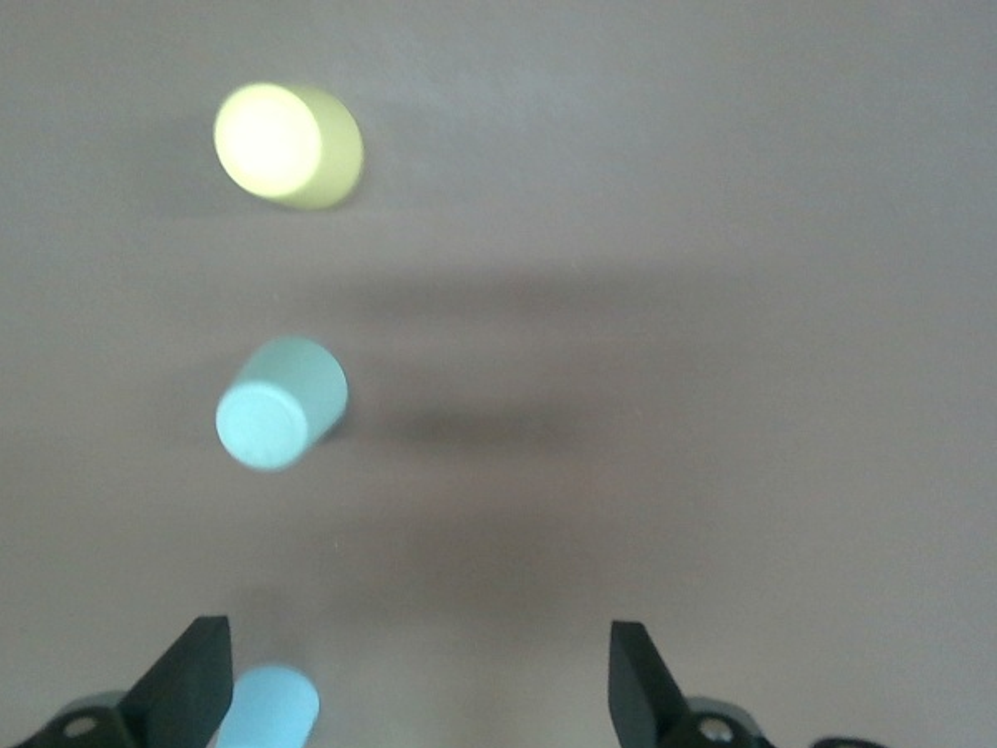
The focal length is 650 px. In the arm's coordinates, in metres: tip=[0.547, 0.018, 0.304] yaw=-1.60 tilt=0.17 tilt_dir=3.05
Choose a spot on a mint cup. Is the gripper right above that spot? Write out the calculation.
Mint cup: at (279, 403)
Where the gripper would land: (453, 362)
Gap right in the image ~ -0.102 m
Gap up in the image ~ -0.004 m
Image right, in the arm's axes = (cos(yaw), sin(yaw)) = (cos(-1.60), sin(-1.60)) = (-0.029, -1.000)
Image up, in the arm's axes = (-sin(yaw), cos(yaw)) = (1.000, -0.029)
Move = gap right * image right + gap up * image up = -0.102 * (-0.029, -1.000) + (-0.004) * (1.000, -0.029) = (-0.001, 0.102) m
Target = tip + move = (0.547, 0.018) + (-0.001, 0.102) = (0.546, 0.120) m
Length of the move = sqrt((-0.001)**2 + 0.102**2) = 0.102 m
Lined up (within 0.02 m)? 0.102 >= 0.02, so no
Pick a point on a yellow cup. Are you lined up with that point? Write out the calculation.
Yellow cup: at (286, 147)
Where the gripper would land: (453, 362)
Gap right in the image ~ -0.085 m
Gap up in the image ~ 0.139 m
Image right, in the arm's axes = (cos(yaw), sin(yaw)) = (cos(-1.60), sin(-1.60)) = (-0.029, -1.000)
Image up, in the arm's axes = (-sin(yaw), cos(yaw)) = (1.000, -0.029)
Move = gap right * image right + gap up * image up = -0.085 * (-0.029, -1.000) + 0.139 * (1.000, -0.029) = (0.141, 0.081) m
Target = tip + move = (0.547, 0.018) + (0.141, 0.081) = (0.688, 0.099) m
Length of the move = sqrt(0.141**2 + 0.081**2) = 0.163 m
Lined up (within 0.02 m)? 0.163 >= 0.02, so no
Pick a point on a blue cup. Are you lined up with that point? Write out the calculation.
Blue cup: at (265, 732)
Where the gripper would land: (453, 362)
Gap right in the image ~ -0.152 m
Gap up in the image ~ -0.282 m
Image right, in the arm's axes = (cos(yaw), sin(yaw)) = (cos(-1.60), sin(-1.60)) = (-0.029, -1.000)
Image up, in the arm's axes = (-sin(yaw), cos(yaw)) = (1.000, -0.029)
Move = gap right * image right + gap up * image up = -0.152 * (-0.029, -1.000) + (-0.282) * (1.000, -0.029) = (-0.278, 0.160) m
Target = tip + move = (0.547, 0.018) + (-0.278, 0.160) = (0.269, 0.178) m
Length of the move = sqrt((-0.278)**2 + 0.160**2) = 0.321 m
Lined up (within 0.02 m)? 0.321 >= 0.02, so no
